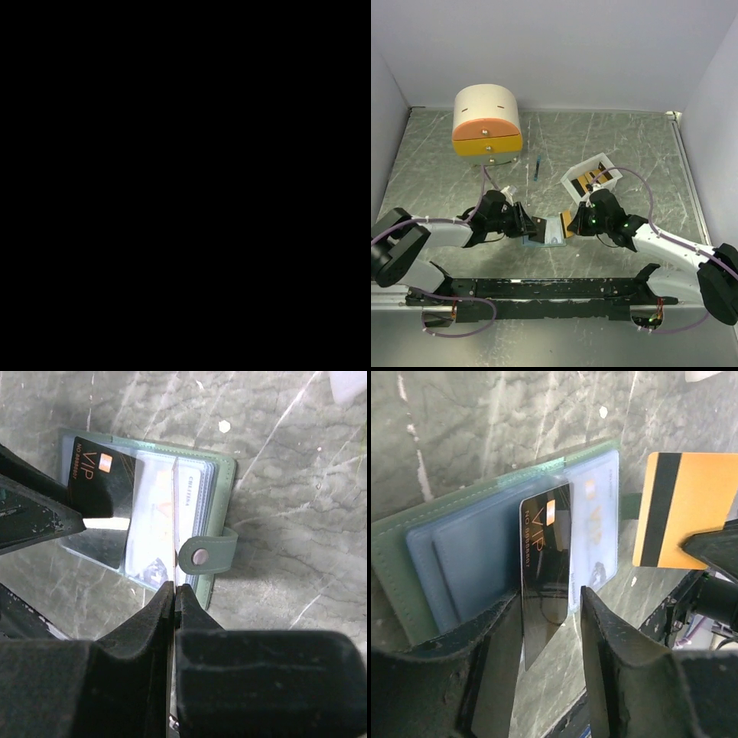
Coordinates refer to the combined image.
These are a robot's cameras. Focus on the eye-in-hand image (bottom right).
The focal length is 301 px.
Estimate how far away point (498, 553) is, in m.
0.133
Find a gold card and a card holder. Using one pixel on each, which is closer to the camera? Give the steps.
Gold card: at (691, 509), depth ~ 18.3 cm
Card holder: at (473, 555), depth ~ 12.4 cm
Comparison: 12.4 < 18.3
Answer: card holder
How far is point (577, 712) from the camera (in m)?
0.272
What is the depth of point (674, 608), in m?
0.389
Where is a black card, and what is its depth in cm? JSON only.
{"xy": [544, 570], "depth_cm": 14.7}
